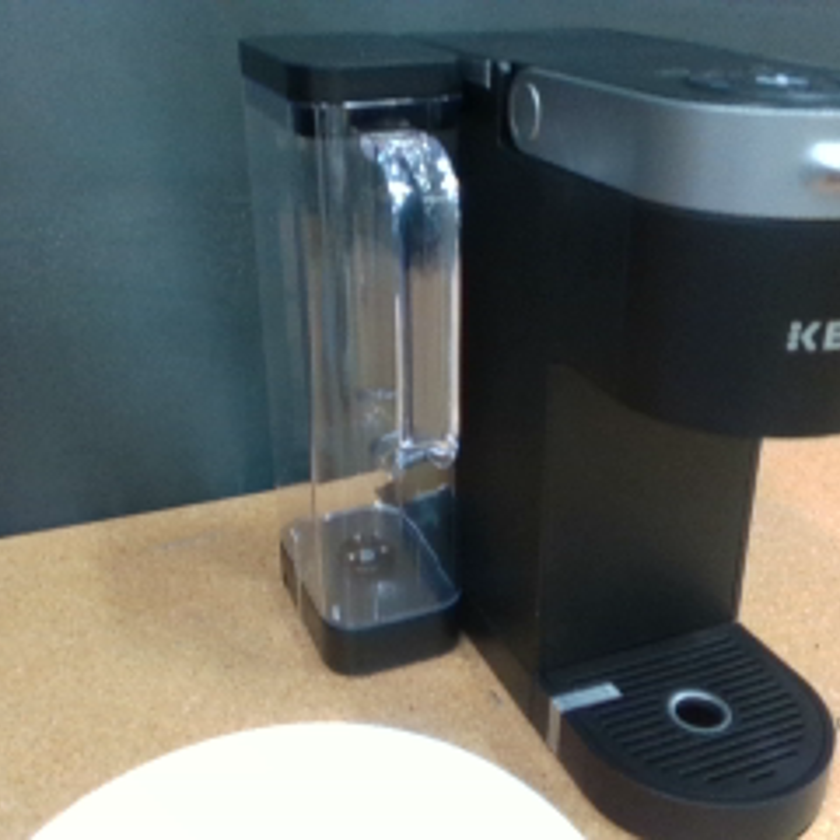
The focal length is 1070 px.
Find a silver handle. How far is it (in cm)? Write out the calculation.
Pixel: (418, 166)
Edge pixels: (405, 129), (442, 463)
Apparent size = sqrt((442 - 405)^2 + (463 - 129)^2) = 336 px
Real size ≈ 14.4 cm
Distance = focal length * real size / apparent size = 1070 * 14.4 / 336 = 45.9 cm
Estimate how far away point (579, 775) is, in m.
0.483
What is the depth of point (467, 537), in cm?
55.9
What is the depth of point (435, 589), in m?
0.560
